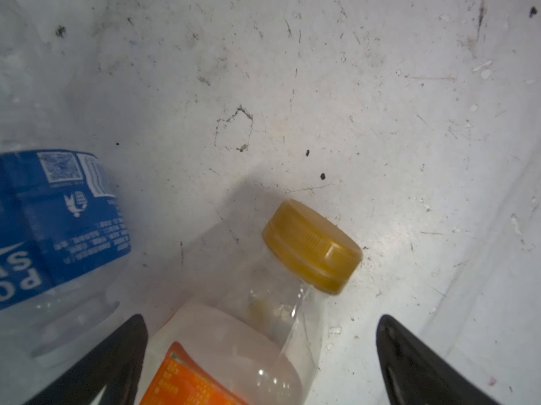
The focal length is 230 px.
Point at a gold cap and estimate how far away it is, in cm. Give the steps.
Pixel: (308, 243)
Opposite edges: (272, 218), (350, 275)
Size in the image = sqrt((350 - 272)^2 + (275 - 218)^2) = 97 px
Physical size: about 3.6 cm
Depth = focal length * physical size / size in the image = 230 * 3.6 / 97 = 8.5 cm
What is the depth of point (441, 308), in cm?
13.2
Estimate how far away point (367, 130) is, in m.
0.127
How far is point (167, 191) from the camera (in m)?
0.131
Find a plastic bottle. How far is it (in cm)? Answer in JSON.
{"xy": [38, 238], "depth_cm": 7.9}
